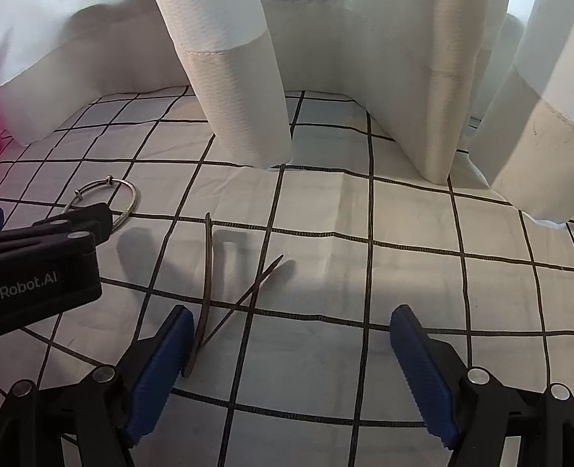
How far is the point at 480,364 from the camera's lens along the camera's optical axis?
0.355ft

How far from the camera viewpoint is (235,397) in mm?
106

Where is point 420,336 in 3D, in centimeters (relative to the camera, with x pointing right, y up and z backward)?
(4.3, -3.3, -9.1)

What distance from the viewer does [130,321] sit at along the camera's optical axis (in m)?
0.12

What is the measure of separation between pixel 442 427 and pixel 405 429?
0.141ft

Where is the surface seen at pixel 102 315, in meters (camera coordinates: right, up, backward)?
(-0.086, -0.037, -0.122)

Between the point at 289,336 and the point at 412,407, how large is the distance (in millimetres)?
58

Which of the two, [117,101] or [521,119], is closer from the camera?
[521,119]

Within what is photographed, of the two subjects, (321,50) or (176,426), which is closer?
(176,426)

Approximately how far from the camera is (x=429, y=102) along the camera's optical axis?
121 mm

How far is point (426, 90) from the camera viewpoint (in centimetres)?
11.7

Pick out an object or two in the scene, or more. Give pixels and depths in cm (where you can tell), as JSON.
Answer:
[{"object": "hair stick", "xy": [268, 272], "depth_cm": 13.5}, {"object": "bangle", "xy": [130, 196]}, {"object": "hair fork", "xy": [207, 282], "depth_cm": 13.2}]

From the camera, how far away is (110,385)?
0.216 ft

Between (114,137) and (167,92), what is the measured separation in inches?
2.35

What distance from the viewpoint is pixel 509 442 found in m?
0.09

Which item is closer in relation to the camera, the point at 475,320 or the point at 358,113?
the point at 475,320

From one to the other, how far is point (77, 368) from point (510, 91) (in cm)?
25.3

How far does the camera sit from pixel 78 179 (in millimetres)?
170
